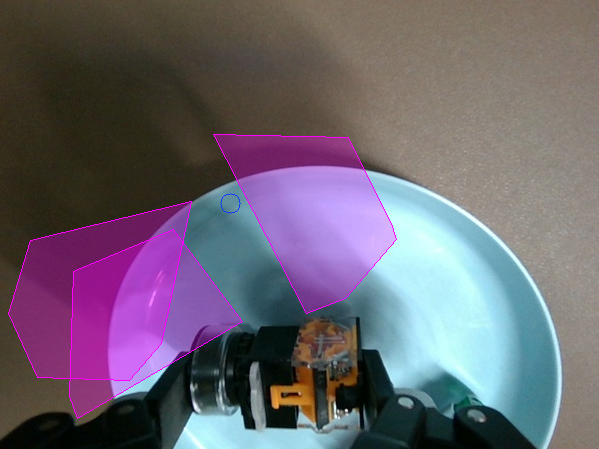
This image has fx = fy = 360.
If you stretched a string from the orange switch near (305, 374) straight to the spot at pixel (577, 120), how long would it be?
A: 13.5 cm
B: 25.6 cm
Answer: A: 13.5 cm
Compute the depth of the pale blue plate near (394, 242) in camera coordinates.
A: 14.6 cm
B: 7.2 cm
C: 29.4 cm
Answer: A: 14.6 cm
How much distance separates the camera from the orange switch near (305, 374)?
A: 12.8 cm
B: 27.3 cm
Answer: A: 12.8 cm
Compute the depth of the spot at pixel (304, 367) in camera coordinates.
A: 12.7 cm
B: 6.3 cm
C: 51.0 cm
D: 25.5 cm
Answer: A: 12.7 cm
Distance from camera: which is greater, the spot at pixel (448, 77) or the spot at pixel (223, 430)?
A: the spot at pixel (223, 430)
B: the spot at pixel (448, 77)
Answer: A: the spot at pixel (223, 430)
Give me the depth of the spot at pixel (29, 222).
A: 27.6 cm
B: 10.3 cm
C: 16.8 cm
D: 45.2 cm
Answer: C: 16.8 cm
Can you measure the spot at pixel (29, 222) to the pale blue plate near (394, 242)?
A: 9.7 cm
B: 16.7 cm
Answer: B: 16.7 cm
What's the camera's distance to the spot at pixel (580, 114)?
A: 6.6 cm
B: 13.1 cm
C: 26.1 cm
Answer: B: 13.1 cm
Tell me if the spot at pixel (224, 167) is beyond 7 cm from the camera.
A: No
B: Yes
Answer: B: Yes
